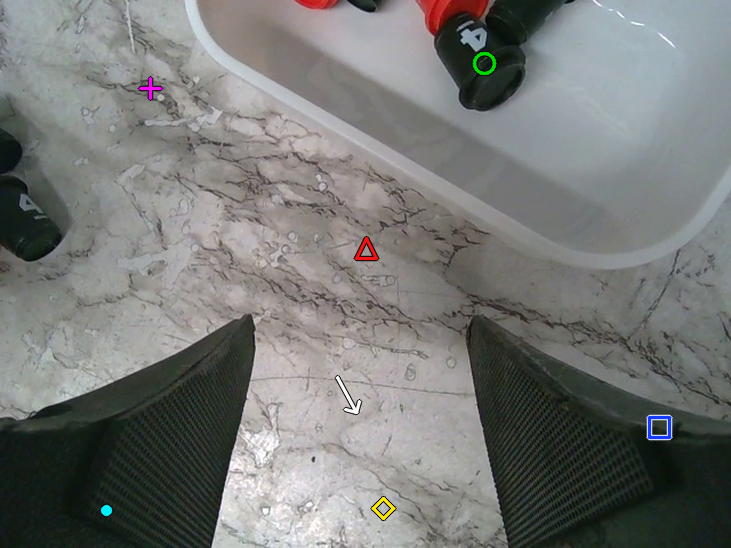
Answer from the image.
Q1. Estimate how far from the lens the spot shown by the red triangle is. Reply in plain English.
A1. The camera sees the spot shown by the red triangle at a depth of 24.4 centimetres.

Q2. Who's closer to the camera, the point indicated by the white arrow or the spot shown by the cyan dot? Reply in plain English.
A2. Between the point indicated by the white arrow and the spot shown by the cyan dot, the one that comes first in depth is the spot shown by the cyan dot.

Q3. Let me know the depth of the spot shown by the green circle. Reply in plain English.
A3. The distance between the lens and the spot shown by the green circle is 21.0 centimetres.

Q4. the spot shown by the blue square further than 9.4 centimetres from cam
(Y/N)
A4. N

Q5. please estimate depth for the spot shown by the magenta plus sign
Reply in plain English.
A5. Judging by eye, the spot shown by the magenta plus sign is 26.4 centimetres from the camera.

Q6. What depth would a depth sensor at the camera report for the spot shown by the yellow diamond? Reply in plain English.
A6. Along the camera's viewing axis, the spot shown by the yellow diamond is 23.2 centimetres out.

